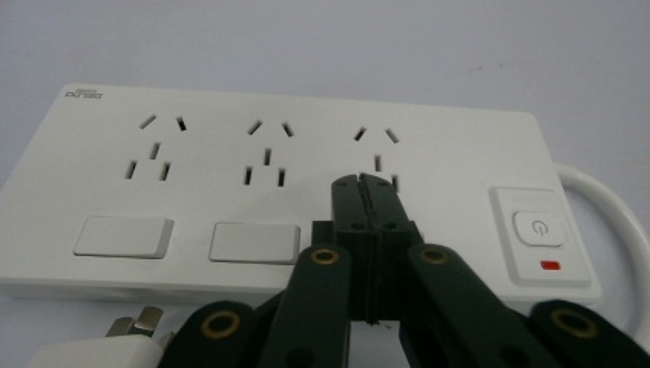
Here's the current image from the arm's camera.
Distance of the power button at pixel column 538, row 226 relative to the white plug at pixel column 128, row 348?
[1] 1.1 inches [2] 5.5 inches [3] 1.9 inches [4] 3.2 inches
[2]
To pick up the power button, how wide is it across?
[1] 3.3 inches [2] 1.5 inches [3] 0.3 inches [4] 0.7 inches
[4]
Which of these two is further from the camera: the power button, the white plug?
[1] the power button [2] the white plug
[1]
